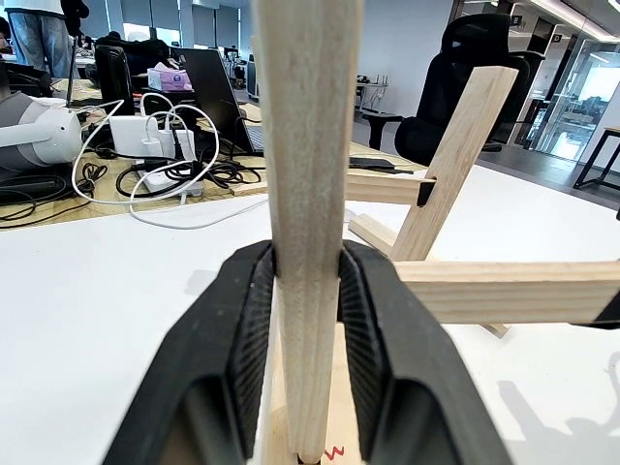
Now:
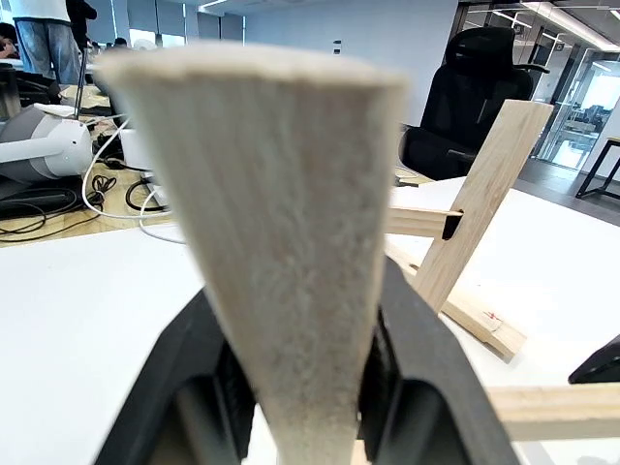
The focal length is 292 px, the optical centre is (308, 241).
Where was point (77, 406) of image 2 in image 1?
[62, 382]
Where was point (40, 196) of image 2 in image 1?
[29, 183]
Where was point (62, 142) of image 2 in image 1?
[50, 128]
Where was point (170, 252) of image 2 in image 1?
[161, 237]
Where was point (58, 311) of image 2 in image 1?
[45, 293]
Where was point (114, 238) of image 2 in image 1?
[104, 224]
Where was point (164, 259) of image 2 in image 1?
[154, 243]
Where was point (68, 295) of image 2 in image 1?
[55, 278]
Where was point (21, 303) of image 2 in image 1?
[8, 285]
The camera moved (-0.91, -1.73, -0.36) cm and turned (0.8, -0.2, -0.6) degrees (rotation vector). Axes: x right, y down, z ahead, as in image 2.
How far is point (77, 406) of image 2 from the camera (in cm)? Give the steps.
Match in image 1: (62, 382)
Lens distortion: small
Without the rotation = (62, 382) rotated by (-0.8, 0.2, 0.6) degrees = (61, 384)
Parallax in y = 384 - 406 = -22 px
Pixels from centre = 384 - 241 = 143 px
Depth = (focal length * move down - pixels from centre * move ahead) / parallax = (292 * (-1.73) - 143 * (-0.36)) / (-22) = (-505.16 - (-51.48)) / (-22) = -453.68 / (-22) = 20.6 cm
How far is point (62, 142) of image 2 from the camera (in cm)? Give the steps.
Match in image 1: (50, 128)
Lens distortion: small
Without the rotation = (50, 128) rotated by (-0.8, 0.2, 0.6) degrees = (54, 130)
Parallax in y = 130 - 142 = -12 px
Pixels from centre = 130 - 241 = -111 px
Depth = (focal length * move down - pixels from centre * move ahead) / parallax = (292 * (-1.73) - (-111) * (-0.36)) / (-12) = (-505.16 - 39.96) / (-12) = -545.12 / (-12) = 45.4 cm
